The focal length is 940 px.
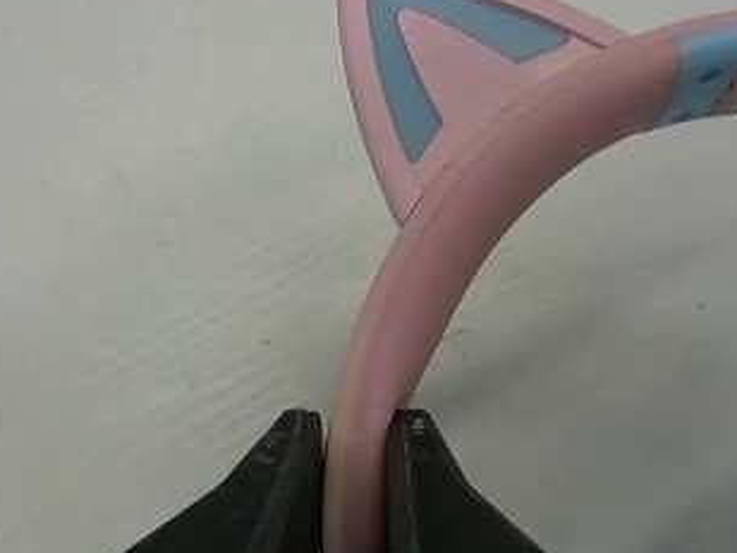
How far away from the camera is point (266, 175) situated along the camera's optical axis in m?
0.280

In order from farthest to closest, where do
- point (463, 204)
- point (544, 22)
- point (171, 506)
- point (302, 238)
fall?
point (302, 238), point (171, 506), point (544, 22), point (463, 204)

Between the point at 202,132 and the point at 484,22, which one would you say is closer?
the point at 484,22

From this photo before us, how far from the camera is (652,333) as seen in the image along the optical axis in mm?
280

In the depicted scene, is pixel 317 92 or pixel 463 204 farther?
pixel 317 92

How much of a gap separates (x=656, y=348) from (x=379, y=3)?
0.161 metres

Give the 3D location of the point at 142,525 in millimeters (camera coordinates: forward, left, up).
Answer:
(245, 60, -66)

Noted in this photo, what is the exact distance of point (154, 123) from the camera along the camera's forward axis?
0.280 metres

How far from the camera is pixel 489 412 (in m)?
0.266

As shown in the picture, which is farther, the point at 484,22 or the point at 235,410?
the point at 235,410

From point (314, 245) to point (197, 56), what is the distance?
7.0 centimetres

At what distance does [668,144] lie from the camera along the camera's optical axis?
301 mm

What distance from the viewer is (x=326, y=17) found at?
299 mm

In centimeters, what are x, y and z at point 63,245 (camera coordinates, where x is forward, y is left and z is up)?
(26.5, 8.6, 0.9)

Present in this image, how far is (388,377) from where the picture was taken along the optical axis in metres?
0.135

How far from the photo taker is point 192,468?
0.251 m

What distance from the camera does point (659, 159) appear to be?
299 millimetres

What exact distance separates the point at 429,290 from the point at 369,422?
0.023 meters

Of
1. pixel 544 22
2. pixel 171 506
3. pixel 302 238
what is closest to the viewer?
pixel 544 22

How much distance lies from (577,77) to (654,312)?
147 millimetres

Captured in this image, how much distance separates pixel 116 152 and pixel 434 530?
0.690 ft

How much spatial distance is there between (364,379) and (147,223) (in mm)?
153

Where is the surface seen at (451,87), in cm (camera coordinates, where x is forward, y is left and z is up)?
(15.8, -1.4, 3.1)
